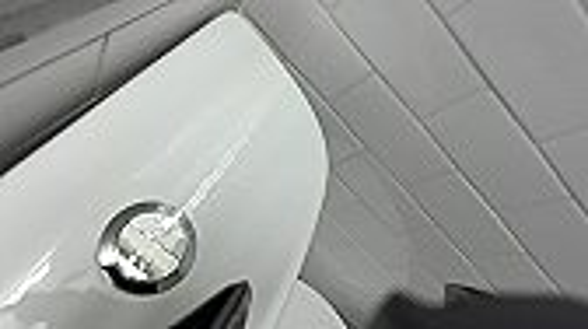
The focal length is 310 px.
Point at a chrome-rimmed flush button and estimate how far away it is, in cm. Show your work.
Location: (148, 243)
Edges: (147, 204), (147, 292)
Size in the image = 292 - 204 = 88 px
Real size ≈ 5.9 cm
Distance from the camera = focal length · real size / size in the image = 310 · 5.9 / 88 = 20.8 cm
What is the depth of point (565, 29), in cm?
24.7
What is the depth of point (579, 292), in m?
0.39
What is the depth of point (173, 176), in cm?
23.6
